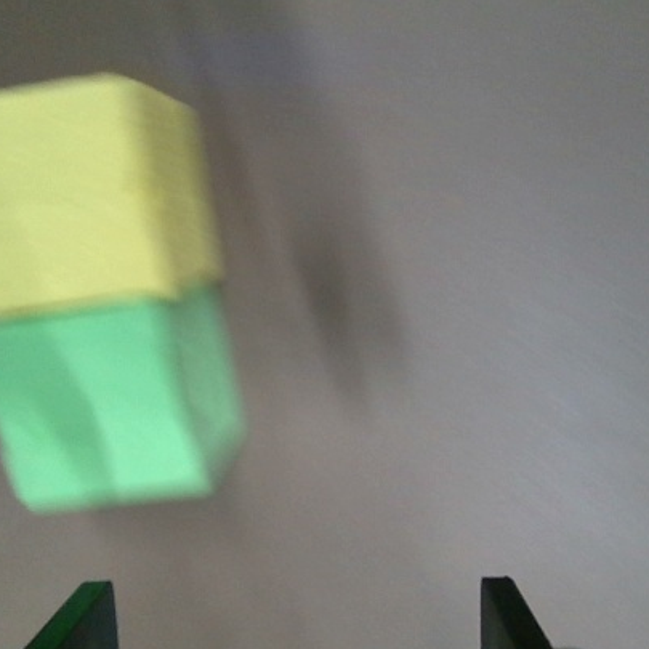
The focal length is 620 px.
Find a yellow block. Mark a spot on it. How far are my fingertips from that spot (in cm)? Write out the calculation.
Where the fingertips would meet: at (299, 585), depth ≈ 16.4 cm
Yellow block: at (64, 188), depth ≈ 16.6 cm
Forward = object depth - fingertip depth = 16.6 - 16.4 = 0.2 cm
Right of the fingertips ≈ -6.4 cm
Down from the fingertips ≈ -10.6 cm
Distance = √(forward² + right² + down²) = √(0.2² + (-6.4)² + (-10.6)²) = 12.4 cm
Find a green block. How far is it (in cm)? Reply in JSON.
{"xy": [114, 401], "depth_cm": 18.1}
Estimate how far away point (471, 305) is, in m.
0.226
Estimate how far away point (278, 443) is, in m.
0.245
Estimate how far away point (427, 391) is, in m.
0.236
